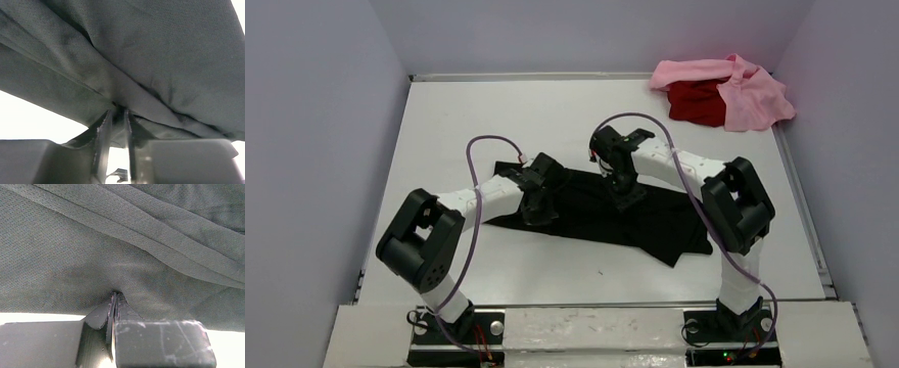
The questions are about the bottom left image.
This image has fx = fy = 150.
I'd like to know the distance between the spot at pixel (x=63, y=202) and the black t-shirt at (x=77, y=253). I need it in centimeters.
3.4cm
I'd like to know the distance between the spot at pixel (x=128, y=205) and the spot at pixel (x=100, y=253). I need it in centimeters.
4.0cm
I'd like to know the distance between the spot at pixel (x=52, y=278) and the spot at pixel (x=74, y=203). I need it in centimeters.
5.5cm
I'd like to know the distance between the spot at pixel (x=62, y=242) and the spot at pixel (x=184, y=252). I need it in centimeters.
9.3cm
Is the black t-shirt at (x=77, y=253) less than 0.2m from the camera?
Yes
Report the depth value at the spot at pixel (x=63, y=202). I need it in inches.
3.8in
